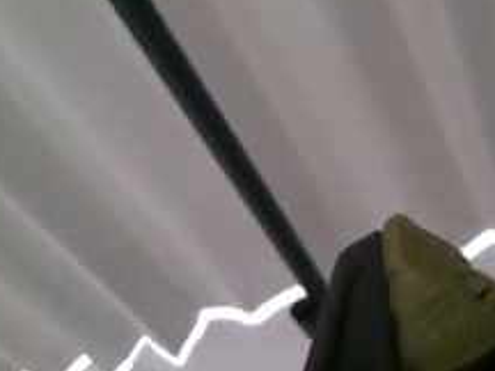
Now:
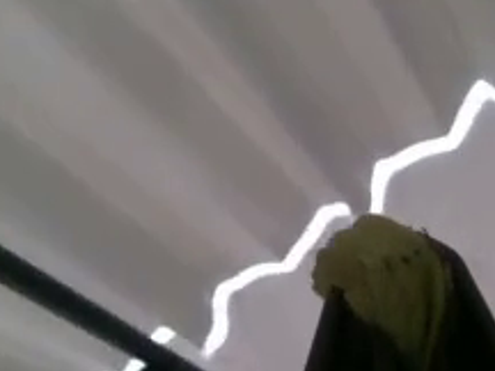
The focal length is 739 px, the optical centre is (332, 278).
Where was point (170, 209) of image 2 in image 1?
[351, 183]
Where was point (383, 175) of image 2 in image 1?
out of view
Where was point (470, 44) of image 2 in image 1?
out of view
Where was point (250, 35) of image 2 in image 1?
[487, 47]
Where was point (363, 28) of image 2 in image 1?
out of view
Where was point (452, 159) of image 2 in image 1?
out of view
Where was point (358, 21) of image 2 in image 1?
out of view
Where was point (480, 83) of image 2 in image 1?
out of view
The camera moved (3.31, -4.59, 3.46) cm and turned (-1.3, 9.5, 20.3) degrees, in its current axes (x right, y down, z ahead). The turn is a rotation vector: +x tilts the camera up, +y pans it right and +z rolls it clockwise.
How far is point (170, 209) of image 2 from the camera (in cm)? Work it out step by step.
Match in image 1: (351, 183)
Lens distortion: small
With the camera's turn undone = (351, 183) rotated by (1.3, -9.5, -20.3) degrees = (192, 186)
Shift in y = 186 - 209 = -23 px
Pixels from centre = 186 - 278 = -92 px
Depth = (focal length · move down - pixels from centre · move ahead) / shift = (739 · (-4.59) - (-92) · 3.46) / (-23) = (-3392.01 - (-318.32)) / (-23) = -3073.69 / (-23) = 133.6 cm
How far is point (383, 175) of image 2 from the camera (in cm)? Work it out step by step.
Match in image 1: out of view, so can't triangulate
Depth ≈ 150.1 cm
